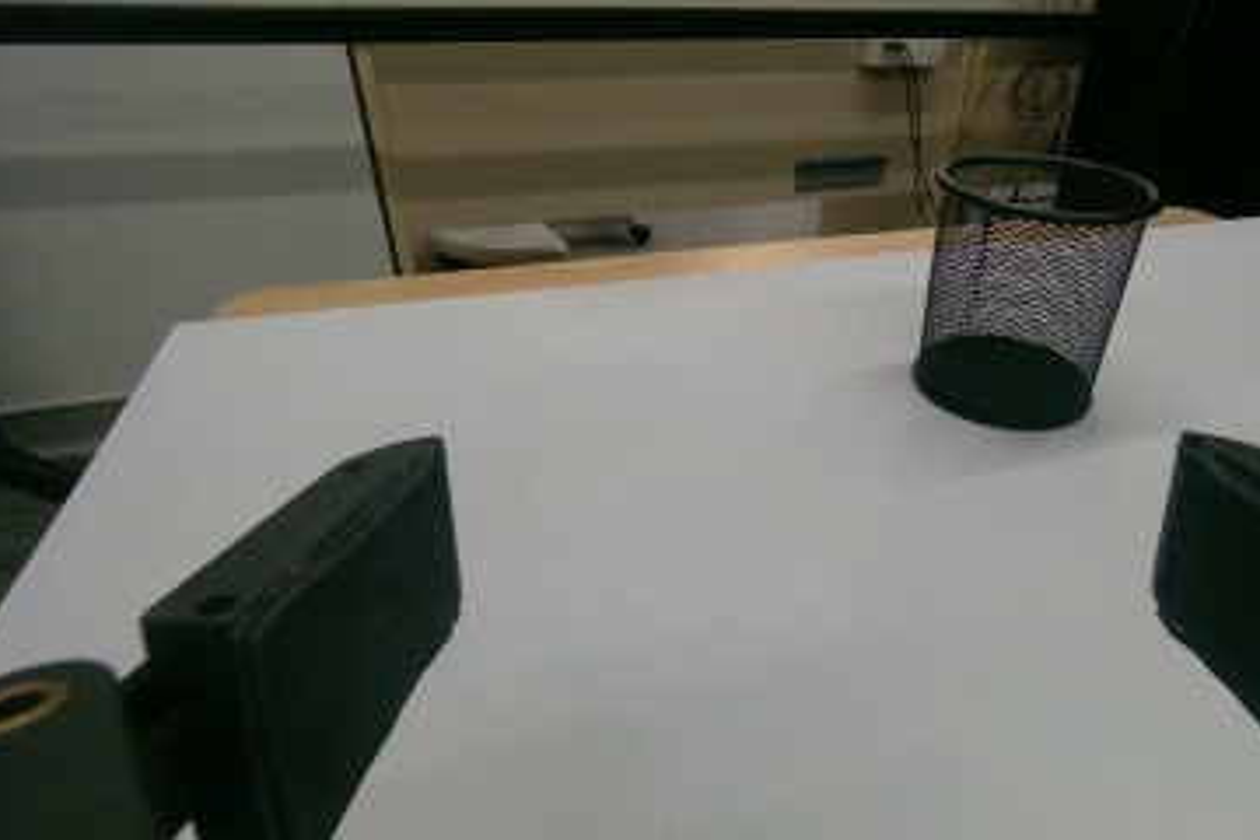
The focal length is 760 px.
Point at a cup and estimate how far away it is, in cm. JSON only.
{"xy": [1048, 215], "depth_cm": 28.2}
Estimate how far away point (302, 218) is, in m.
1.29
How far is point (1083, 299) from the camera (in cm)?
30.3
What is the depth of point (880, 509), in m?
0.28
